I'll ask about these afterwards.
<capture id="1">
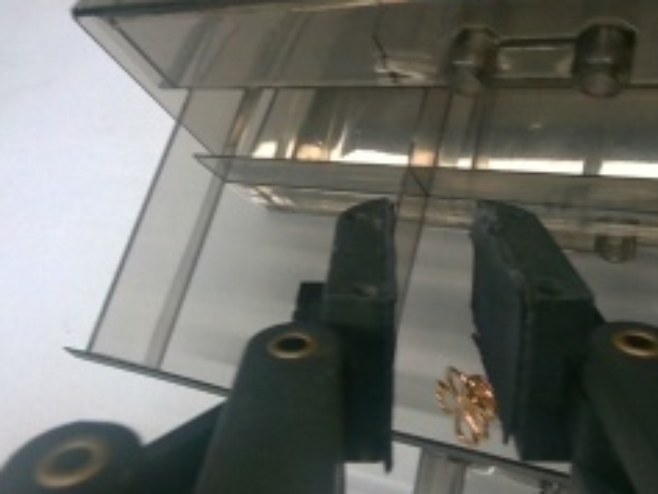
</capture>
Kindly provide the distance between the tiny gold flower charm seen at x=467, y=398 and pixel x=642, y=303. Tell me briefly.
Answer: Best guess: 56 millimeters.
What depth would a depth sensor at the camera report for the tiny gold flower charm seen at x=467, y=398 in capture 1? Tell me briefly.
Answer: 170 millimeters or so.
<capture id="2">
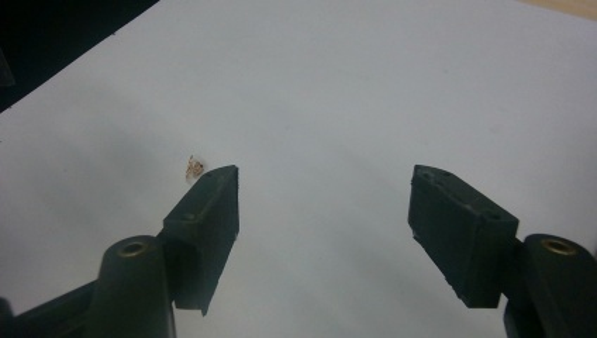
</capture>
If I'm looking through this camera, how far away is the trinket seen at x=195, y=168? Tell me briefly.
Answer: Depth: 234 millimeters.
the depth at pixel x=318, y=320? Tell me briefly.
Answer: Around 173 millimeters.
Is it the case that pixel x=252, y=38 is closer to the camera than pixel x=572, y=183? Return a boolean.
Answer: false
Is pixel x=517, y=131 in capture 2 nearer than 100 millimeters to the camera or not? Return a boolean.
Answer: false
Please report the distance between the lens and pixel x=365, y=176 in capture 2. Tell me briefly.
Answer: About 213 millimeters from the camera.
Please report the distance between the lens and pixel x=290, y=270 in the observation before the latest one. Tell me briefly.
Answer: About 222 millimeters from the camera.
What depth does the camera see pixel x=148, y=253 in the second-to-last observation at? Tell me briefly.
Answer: 256 millimeters.
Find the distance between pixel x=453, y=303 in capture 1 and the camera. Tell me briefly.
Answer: It's about 189 millimeters away.
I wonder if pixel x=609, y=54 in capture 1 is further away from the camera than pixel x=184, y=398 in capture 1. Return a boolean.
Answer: false
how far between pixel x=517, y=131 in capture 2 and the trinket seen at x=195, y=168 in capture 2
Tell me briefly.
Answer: Looks like 235 millimeters.
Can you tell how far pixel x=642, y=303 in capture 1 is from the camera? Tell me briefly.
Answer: Maybe 163 millimeters.
